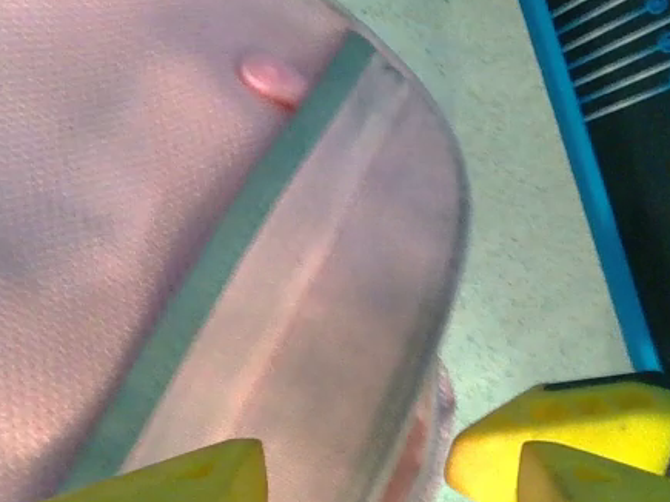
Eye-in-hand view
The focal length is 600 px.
1. Sideways adjustment for the backpack at column 120, row 191 in cm? Tell me briefly.
It comes to 6.7cm to the left.
2. how far ahead of the gripper tips is the backpack at column 120, row 191 along its axis
Report lengths in cm. Tell me briefly.
Roughly 7.0cm ahead of the tips.
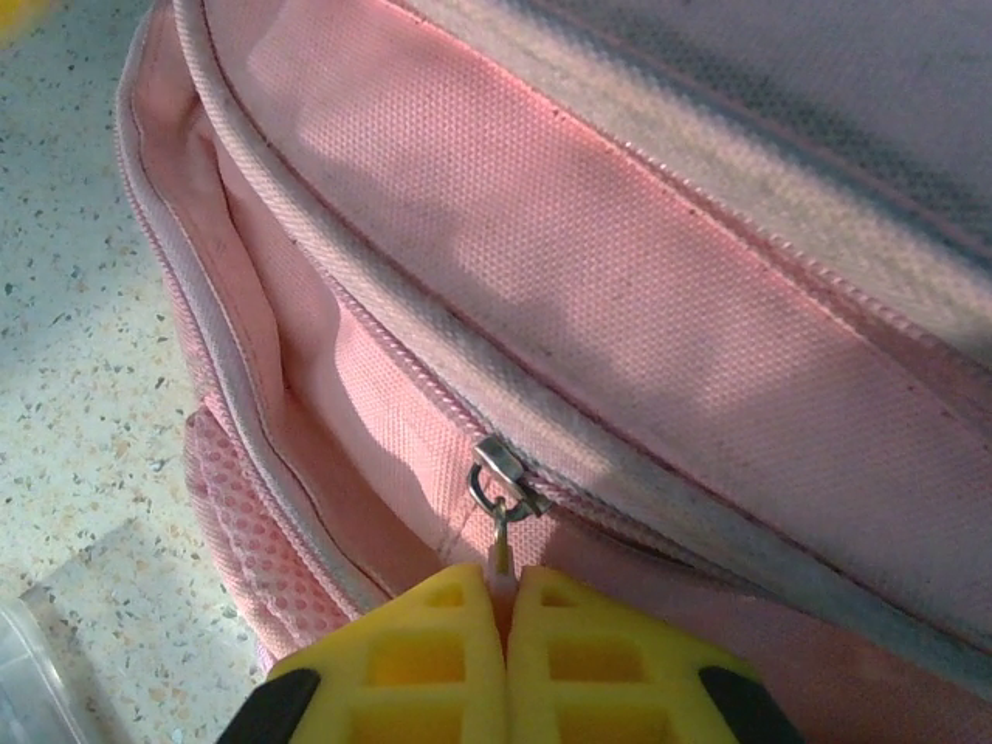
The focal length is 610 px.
3. Sideways adjustment for the pink backpack at column 667, row 295 in cm? Tell me briefly.
It comes to 1.8cm to the right.
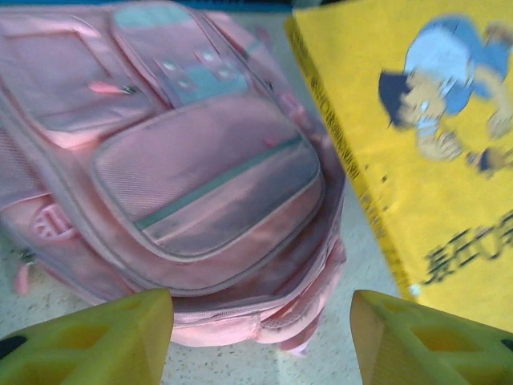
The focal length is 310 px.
4. Sideways adjustment for the bright yellow book at column 433, row 160 in cm? Tell me briefly.
It comes to 8.9cm to the right.
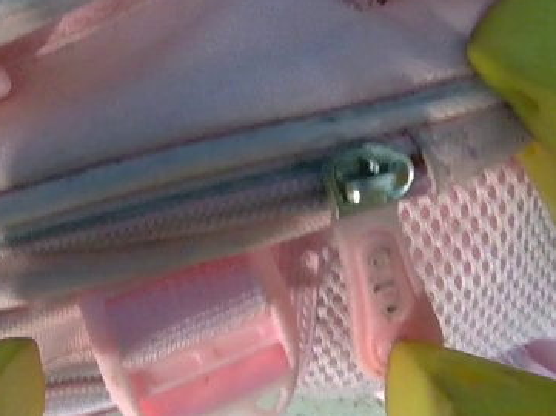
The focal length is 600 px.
5. Sideways adjustment for the strap buckle at column 190, row 358 in cm? Tell me briefly.
It comes to 0.4cm to the left.
